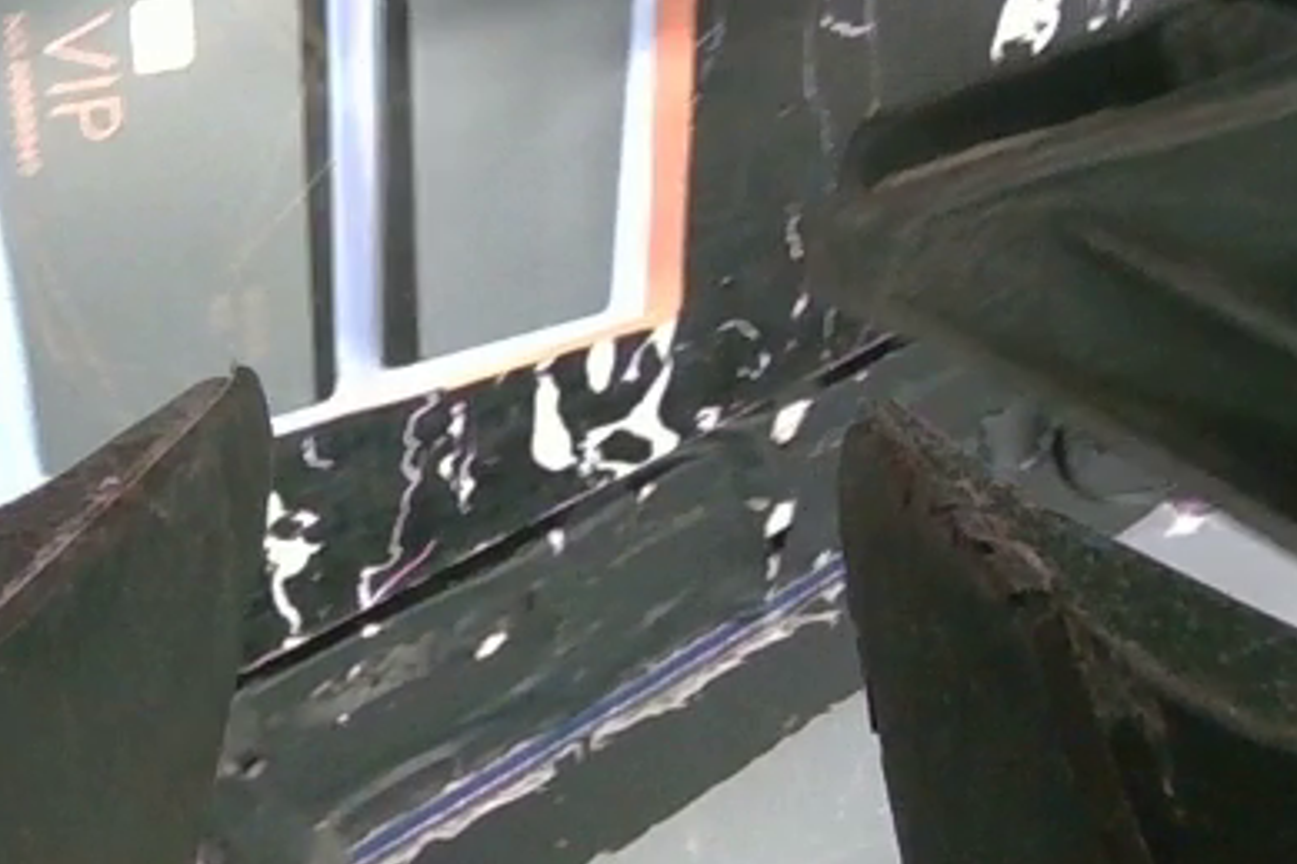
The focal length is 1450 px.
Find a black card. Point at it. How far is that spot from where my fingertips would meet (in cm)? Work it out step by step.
Where the fingertips would meet: pixel (541, 396), depth ≈ 14.9 cm
Black card: pixel (145, 68), depth ≈ 22.8 cm
Ahead = object depth - fingertip depth = 22.8 - 14.9 = 7.9 cm
Right of the fingertips ≈ -6.4 cm
Down from the fingertips ≈ -4.2 cm
Total distance = √(ahead² + right² + down²) = √(7.9² + (-6.4)² + (-4.2)²) = 11.0 cm
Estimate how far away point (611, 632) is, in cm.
36.3
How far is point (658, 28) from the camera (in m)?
0.287
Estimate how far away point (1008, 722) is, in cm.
8.8
